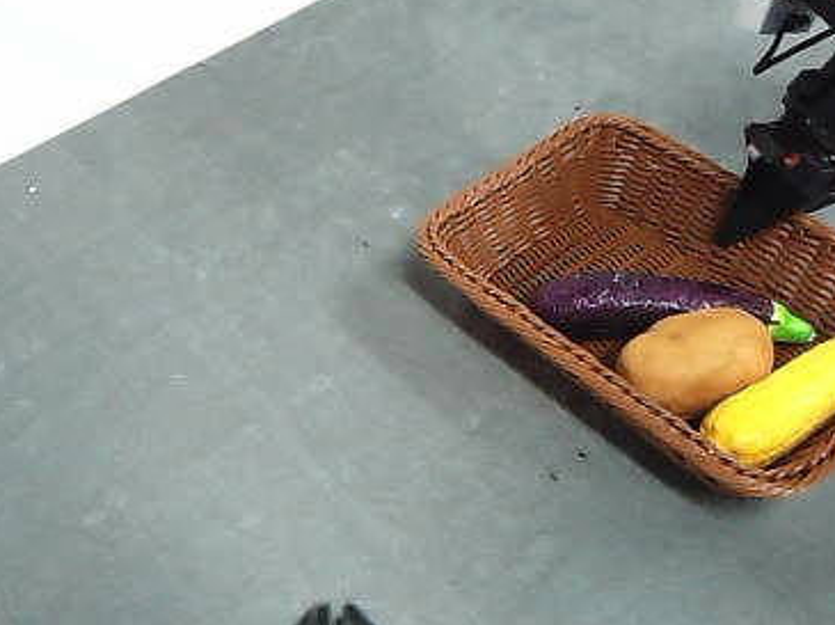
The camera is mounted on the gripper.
### On a centred gripper, which side is a bumper pad against the purple eggplant least needed, right or left?
left

### A horizontal scan of the image sees the purple eggplant before the yellow corn. At which edge, right or left, does the scan finish?
right

### If the potato were slid straight up to the top edge of the photo, would it still be in the left half?
no

